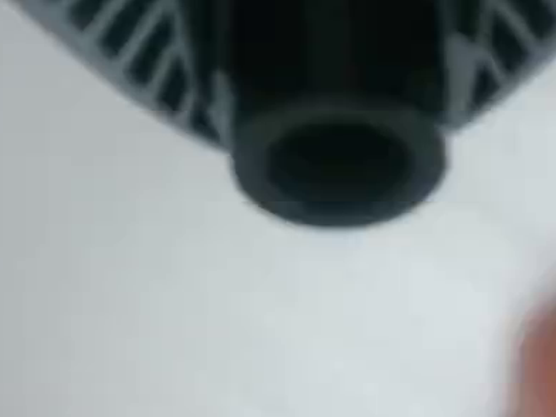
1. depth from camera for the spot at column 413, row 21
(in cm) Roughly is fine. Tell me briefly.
About 6 centimeters.
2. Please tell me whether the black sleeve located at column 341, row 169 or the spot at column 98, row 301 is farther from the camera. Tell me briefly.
The spot at column 98, row 301, it's more distant.
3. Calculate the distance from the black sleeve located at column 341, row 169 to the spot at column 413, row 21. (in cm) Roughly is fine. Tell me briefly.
Somewhere around 2 centimeters.
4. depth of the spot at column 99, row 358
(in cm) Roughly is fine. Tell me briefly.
23 centimeters or so.
